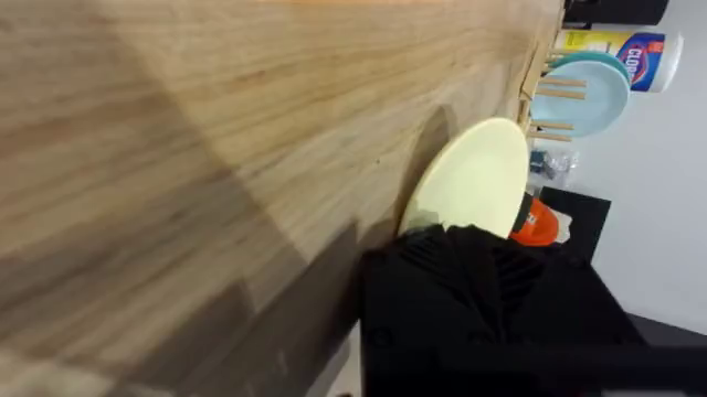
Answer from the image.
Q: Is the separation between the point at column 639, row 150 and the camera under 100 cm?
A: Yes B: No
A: B
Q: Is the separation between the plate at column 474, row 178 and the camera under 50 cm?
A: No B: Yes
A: B
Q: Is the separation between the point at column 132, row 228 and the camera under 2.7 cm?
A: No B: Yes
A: A
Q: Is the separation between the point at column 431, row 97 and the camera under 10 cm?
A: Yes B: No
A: B
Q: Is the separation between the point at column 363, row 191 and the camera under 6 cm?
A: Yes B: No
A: B
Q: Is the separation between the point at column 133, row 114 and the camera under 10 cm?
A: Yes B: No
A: A
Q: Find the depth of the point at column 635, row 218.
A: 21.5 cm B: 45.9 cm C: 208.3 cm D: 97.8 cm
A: C
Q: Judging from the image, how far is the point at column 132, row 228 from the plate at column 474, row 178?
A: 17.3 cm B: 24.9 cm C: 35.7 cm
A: A
